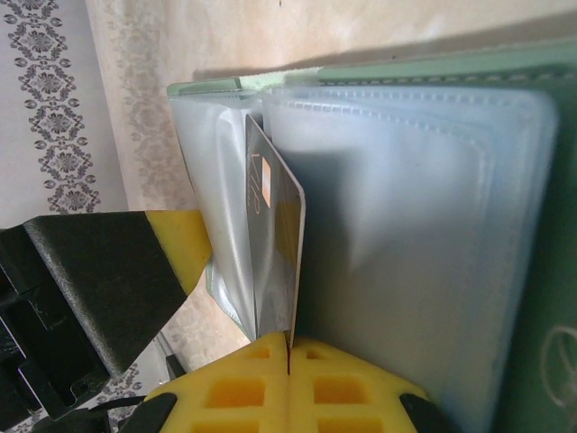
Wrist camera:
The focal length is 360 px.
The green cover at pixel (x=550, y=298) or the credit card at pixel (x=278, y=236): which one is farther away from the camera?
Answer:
credit card
